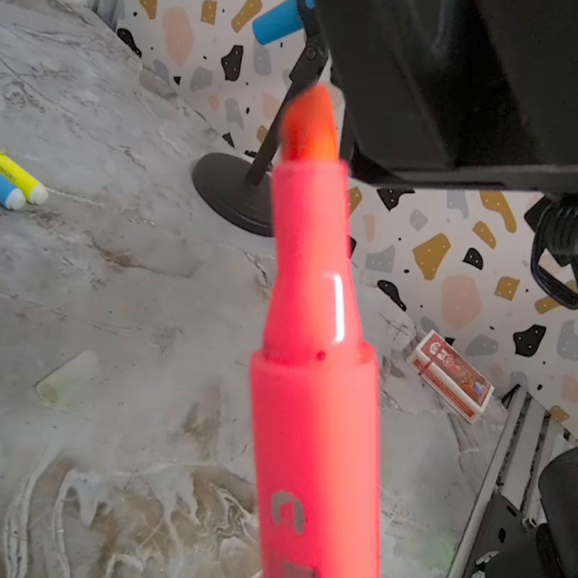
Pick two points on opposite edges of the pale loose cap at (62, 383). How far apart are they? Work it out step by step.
True size ≈ 3.9 cm
Edge pixels: (44, 400), (95, 354)
Size in the image = √((95 − 44)² + (400 − 354)²) = 69 px
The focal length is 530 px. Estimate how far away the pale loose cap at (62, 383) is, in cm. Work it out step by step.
Distance from the camera = focal length × true size / size in the image = 530 × 3.9 / 69 = 30.0 cm
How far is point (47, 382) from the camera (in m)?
0.30
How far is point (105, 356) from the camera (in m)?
0.34
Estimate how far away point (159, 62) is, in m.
0.73
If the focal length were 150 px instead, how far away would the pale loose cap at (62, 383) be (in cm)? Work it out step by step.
Distance from the camera = focal length × true size / size in the image = 150 × 3.9 / 69 = 8.5 cm
